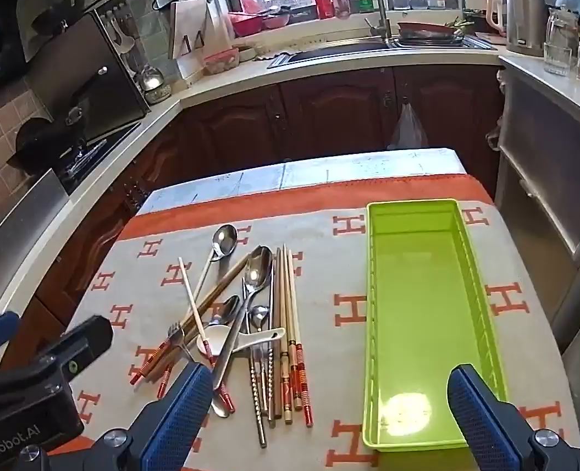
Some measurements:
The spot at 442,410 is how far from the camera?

24.8 centimeters

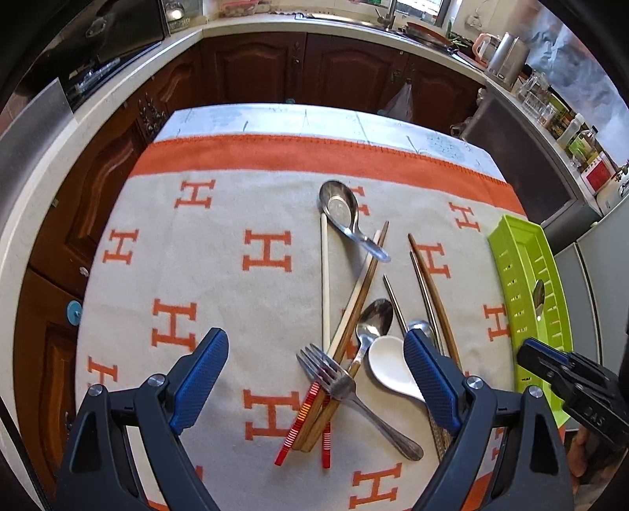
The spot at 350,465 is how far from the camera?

15.1 centimeters

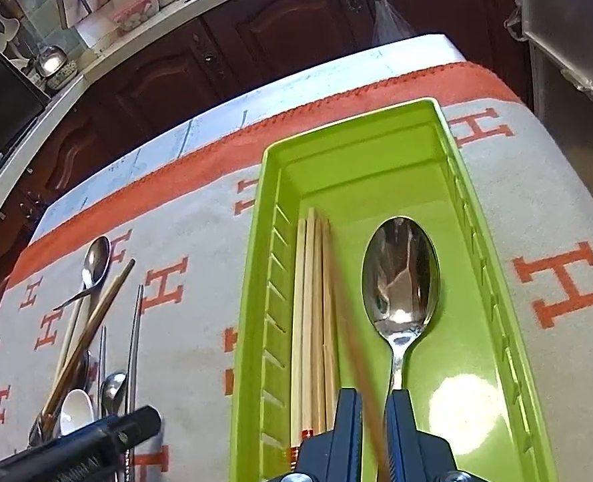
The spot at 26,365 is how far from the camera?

35.2 centimeters

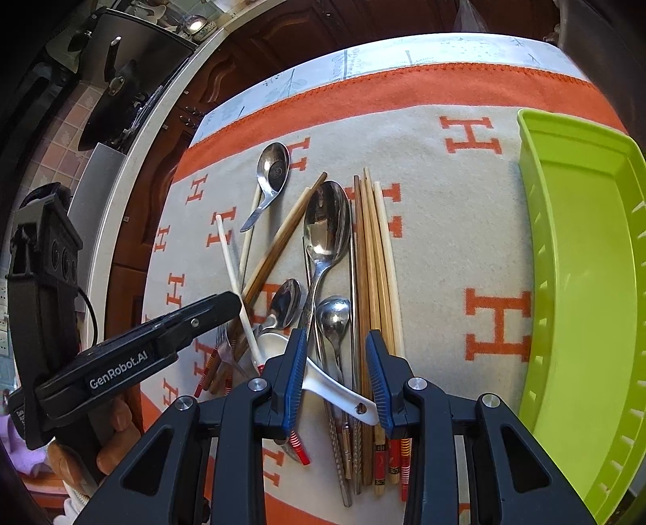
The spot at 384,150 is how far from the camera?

18.4 centimeters

